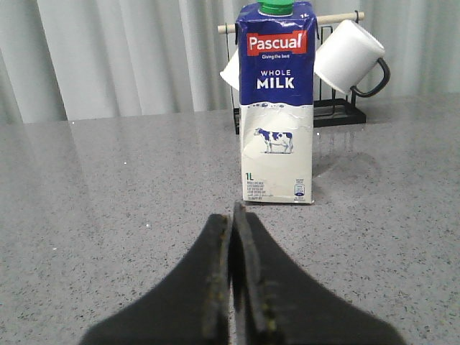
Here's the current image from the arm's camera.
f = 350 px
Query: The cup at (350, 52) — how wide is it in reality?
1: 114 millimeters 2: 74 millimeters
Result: 1
